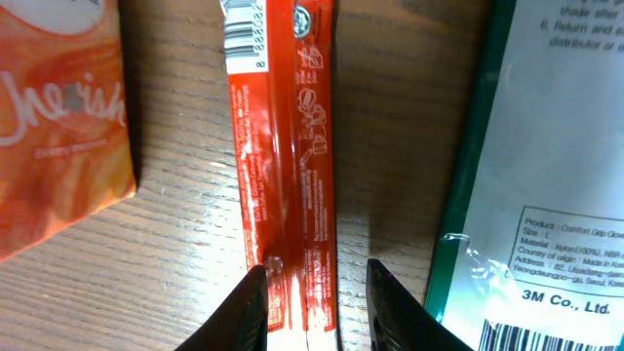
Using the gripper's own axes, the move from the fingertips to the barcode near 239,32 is 1.8 cm to the left, 7.0 cm up and 1.7 cm forward.
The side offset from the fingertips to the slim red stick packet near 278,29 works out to 0.8 cm to the left.
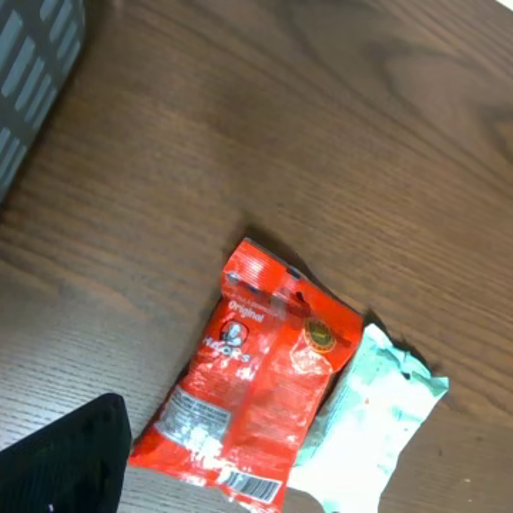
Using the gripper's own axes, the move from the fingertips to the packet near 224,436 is 6.5 cm to the left, 16.2 cm down and 14.5 cm forward.
